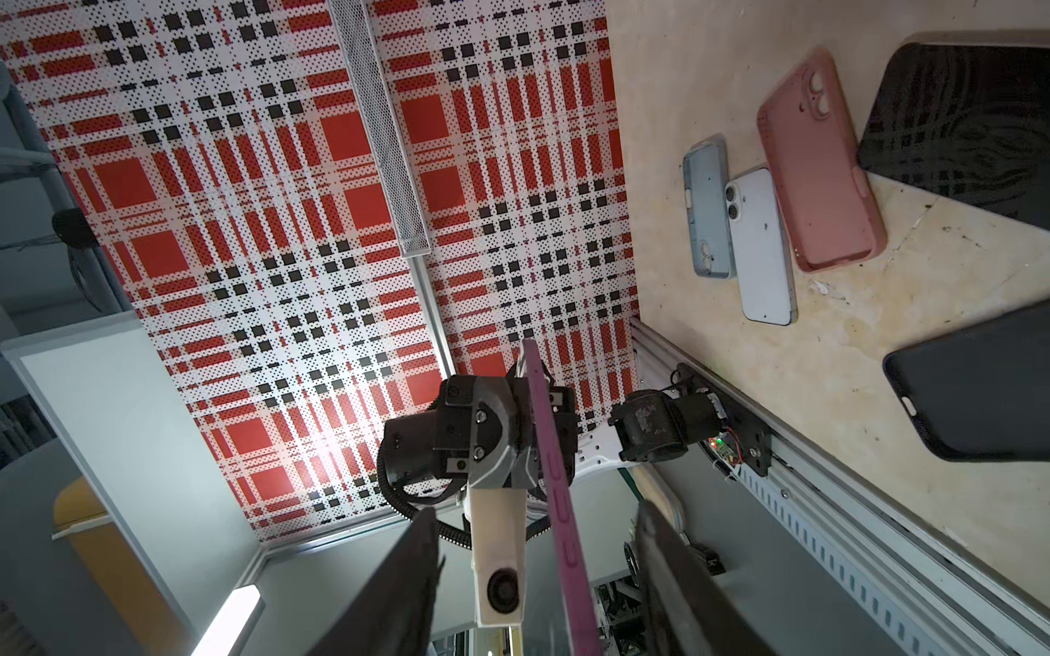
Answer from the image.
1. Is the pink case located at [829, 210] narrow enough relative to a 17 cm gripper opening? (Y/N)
Y
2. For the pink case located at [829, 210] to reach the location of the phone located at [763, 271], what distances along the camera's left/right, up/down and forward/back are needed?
left by 0.3 cm, then down by 3.7 cm, then forward by 8.0 cm
